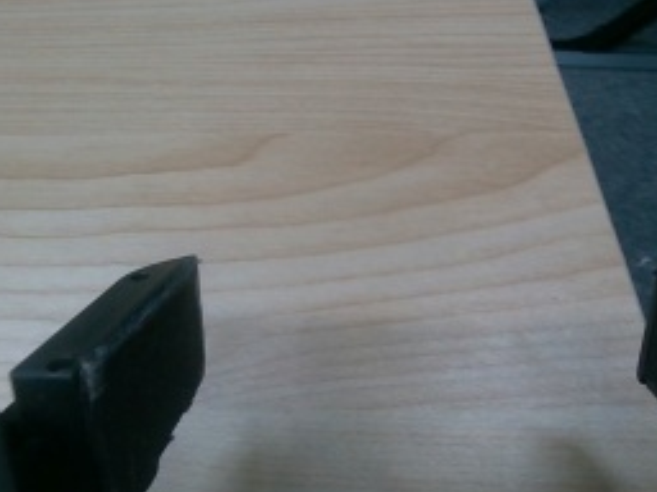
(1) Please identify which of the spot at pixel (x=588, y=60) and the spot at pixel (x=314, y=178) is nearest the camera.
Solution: the spot at pixel (x=314, y=178)
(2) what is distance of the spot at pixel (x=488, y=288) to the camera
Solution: 13.5 centimetres
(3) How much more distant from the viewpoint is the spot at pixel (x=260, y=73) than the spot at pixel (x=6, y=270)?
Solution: 4.8 centimetres
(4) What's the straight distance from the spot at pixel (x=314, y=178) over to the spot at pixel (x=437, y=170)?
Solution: 3.6 centimetres
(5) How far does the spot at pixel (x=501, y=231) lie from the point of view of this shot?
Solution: 14.6 centimetres
